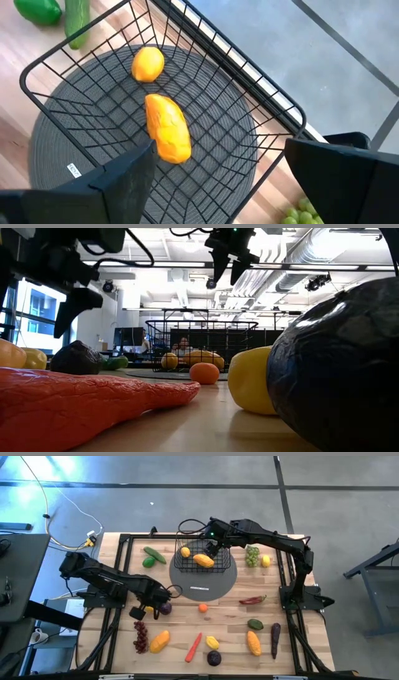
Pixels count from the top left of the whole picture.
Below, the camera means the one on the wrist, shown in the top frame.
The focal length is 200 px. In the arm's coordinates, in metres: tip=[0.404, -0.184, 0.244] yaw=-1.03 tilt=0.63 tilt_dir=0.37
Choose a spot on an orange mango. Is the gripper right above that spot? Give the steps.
Orange mango: at (168, 127)
Going straight down, the gripper lands at: (192, 160)
Offset right in the picture ≈ -0.039 m
Offset up in the picture ≈ 0.046 m
Picture right, in the arm's axes = (cos(yaw), sin(yaw)) = (cos(-1.03), sin(-1.03)) = (0.515, -0.857)
Picture up, in the arm's axes = (-sin(yaw), cos(yaw)) = (0.857, 0.515)
Move = offset right * picture right + offset up * picture up = -0.039 * (0.515, -0.857) + 0.046 * (0.857, 0.515) = (0.019, 0.057) m
Target = tip + move = (0.404, -0.184) + (0.019, 0.057) = (0.423, -0.127) m
Length of the move = sqrt(0.019^2 + 0.057^2) = 0.060 m
Lined up (within 0.02 m)? 0.060 >= 0.02, so no
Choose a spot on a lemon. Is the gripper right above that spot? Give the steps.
Lemon: at (147, 64)
Going straight down, the gripper lands at: (192, 160)
Offset right in the picture ≈ -0.079 m
Offset up in the picture ≈ 0.155 m
Picture right, in the arm's axes = (cos(yaw), sin(yaw)) = (cos(-1.03), sin(-1.03)) = (0.515, -0.857)
Picture up, in the arm's axes = (-sin(yaw), cos(yaw)) = (0.857, 0.515)
Move = offset right * picture right + offset up * picture up = -0.079 * (0.515, -0.857) + 0.155 * (0.857, 0.515) = (0.092, 0.148) m
Target = tip + move = (0.404, -0.184) + (0.092, 0.148) = (0.496, -0.036) m
Length of the move = sqrt(0.092^2 + 0.148^2) = 0.174 m
Lined up (within 0.02 m)? 0.174 >= 0.02, so no
